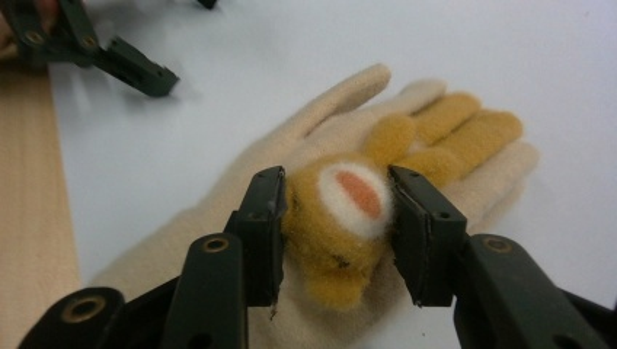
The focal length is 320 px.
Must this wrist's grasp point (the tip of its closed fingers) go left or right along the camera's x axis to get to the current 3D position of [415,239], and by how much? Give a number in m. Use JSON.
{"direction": "right", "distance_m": 0.018}

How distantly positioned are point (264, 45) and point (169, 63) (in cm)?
6.8

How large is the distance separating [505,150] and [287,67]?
143mm

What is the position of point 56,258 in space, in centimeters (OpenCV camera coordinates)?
(-13.5, 4.5, 16.9)

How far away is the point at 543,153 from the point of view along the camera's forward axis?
0.574 ft

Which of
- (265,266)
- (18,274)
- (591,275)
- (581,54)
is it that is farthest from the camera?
(581,54)

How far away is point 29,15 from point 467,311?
22.4cm

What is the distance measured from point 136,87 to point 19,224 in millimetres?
102

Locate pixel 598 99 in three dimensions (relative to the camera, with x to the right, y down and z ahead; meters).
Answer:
(0.179, -0.047, 0.193)

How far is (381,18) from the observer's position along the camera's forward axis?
0.24m

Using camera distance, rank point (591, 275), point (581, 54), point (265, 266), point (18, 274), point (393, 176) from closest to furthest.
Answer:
point (265, 266) → point (393, 176) → point (591, 275) → point (18, 274) → point (581, 54)

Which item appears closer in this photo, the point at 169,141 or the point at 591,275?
the point at 591,275

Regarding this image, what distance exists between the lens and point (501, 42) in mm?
221

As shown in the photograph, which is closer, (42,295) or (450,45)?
(42,295)

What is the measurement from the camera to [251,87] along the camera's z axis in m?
0.21

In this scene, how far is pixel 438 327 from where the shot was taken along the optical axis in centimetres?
13.2

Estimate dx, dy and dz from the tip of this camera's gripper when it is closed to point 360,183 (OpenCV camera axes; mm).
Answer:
(7, -6, -19)

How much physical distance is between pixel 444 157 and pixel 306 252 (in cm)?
6.3

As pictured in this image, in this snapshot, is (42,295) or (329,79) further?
(329,79)

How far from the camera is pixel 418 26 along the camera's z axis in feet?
0.76

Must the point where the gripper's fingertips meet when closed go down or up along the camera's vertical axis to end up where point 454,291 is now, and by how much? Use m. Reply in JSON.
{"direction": "down", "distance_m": 0.019}

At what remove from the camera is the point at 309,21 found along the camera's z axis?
23.9cm

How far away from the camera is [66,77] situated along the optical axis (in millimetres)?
215

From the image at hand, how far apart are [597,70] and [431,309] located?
19.9 cm

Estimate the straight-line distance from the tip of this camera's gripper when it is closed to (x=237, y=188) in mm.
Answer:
67

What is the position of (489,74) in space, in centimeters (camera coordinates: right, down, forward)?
(12.0, -6.6, 20.6)

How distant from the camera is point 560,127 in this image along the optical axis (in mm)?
183
